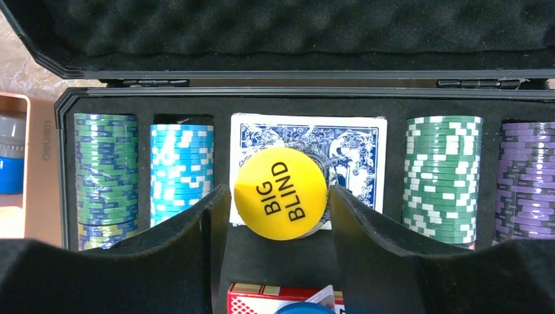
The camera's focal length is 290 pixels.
- the red card deck located at (262, 297) distance (gripper tips): 7.1 cm
- the blue card deck located at (353, 147) lateral side relative to the gripper: right
- camera-to-blue card deck located at (353, 147) distance: 16.0 cm
